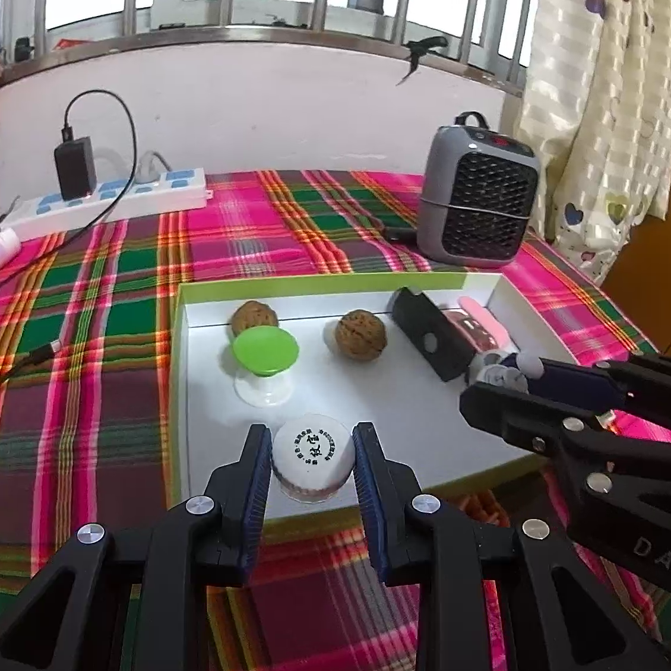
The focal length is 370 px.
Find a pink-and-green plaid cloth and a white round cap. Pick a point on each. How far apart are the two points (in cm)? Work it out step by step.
Pink-and-green plaid cloth: pixel (67, 450), depth ≈ 15.6 cm
White round cap: pixel (312, 453), depth ≈ 11.0 cm
Difference across the image ≈ 13.0 cm
Depth difference = 15.6 − 11.0 = 4.6 cm
Straight-line distance = √(difference across the image² + depth difference²) = √(13.0² + 4.6²) = 13.8 cm
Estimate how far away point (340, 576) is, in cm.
13.2
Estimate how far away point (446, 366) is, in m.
0.212
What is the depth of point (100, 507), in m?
0.139
